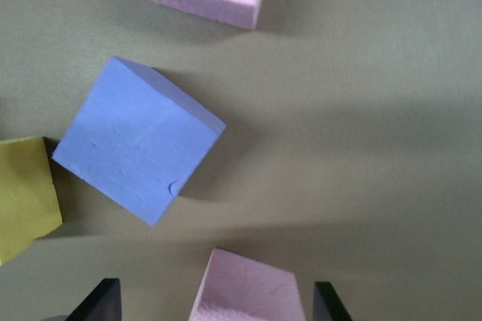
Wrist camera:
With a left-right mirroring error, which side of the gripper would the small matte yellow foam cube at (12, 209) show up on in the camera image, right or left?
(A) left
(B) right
B
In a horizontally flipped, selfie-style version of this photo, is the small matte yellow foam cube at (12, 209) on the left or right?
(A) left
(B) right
B
